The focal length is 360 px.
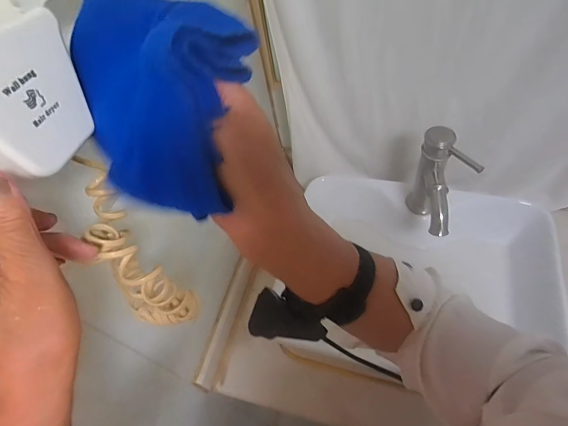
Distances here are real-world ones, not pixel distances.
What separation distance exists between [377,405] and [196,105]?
595 millimetres

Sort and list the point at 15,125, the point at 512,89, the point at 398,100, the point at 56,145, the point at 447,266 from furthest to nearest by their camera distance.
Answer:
1. the point at 447,266
2. the point at 398,100
3. the point at 512,89
4. the point at 56,145
5. the point at 15,125

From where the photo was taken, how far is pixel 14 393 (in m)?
0.194

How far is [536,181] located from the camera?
0.731 m

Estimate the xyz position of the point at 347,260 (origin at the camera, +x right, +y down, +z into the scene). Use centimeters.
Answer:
(4.9, 3.6, 27.5)

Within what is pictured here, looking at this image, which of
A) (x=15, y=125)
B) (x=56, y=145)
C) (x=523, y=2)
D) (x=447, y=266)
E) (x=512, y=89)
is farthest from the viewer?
(x=447, y=266)

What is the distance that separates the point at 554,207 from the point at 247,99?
0.840 meters

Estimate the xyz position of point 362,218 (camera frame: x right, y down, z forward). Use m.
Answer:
(0.175, 0.011, 0.791)

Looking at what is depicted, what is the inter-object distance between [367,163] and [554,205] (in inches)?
16.41

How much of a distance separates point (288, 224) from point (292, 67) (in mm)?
544

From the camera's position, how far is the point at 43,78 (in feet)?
0.710

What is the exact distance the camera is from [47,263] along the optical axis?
0.204 meters

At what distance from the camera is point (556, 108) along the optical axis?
0.571 metres

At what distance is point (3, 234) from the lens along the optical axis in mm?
196

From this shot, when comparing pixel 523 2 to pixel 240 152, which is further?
pixel 523 2

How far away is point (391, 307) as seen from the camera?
30.5 centimetres

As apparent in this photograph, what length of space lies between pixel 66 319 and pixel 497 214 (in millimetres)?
718

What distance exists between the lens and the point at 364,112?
2.412ft

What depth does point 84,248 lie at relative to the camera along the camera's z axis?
0.268m

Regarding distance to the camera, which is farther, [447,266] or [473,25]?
[447,266]

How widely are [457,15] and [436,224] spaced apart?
31.9 cm

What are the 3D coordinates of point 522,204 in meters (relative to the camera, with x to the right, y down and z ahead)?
(0.438, -0.015, 0.648)
